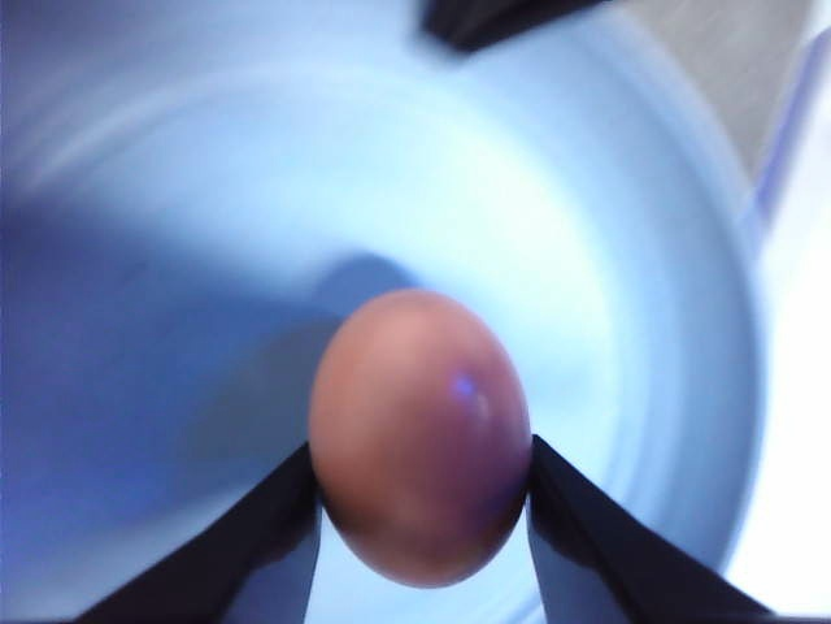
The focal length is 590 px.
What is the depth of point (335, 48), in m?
0.155
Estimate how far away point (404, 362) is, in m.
0.101
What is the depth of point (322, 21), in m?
0.154
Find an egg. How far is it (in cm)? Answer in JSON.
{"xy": [420, 432], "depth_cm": 9.7}
